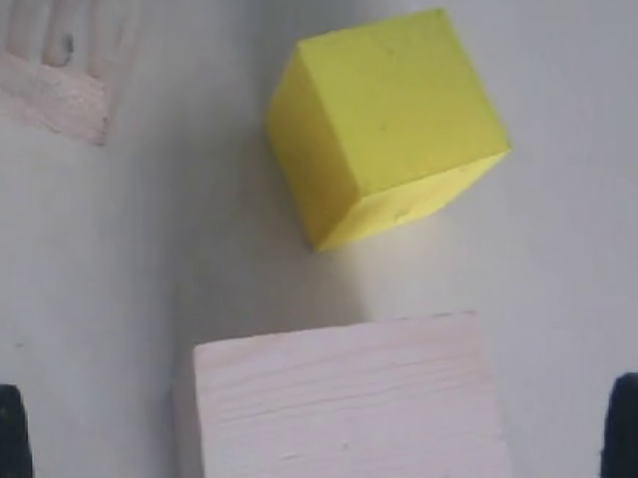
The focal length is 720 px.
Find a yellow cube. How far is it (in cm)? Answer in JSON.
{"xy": [385, 126], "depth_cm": 24.2}
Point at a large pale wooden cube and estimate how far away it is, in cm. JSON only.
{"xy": [345, 458], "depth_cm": 18.8}
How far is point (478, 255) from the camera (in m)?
0.307
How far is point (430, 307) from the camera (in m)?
0.294
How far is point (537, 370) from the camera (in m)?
0.297
